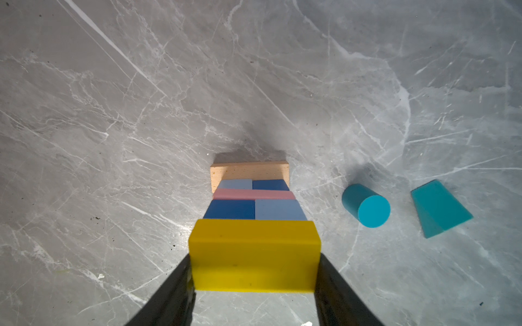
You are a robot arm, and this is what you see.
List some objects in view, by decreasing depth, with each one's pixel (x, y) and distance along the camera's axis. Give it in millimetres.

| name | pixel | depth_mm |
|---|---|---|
| blue block | [438, 211] | 179 |
| wooden block | [277, 170] | 173 |
| blue cylinder | [371, 209] | 165 |
| blue block | [247, 184] | 158 |
| blue block | [279, 184] | 156 |
| pink block | [220, 193] | 136 |
| blue block | [217, 209] | 116 |
| blue block | [265, 209] | 113 |

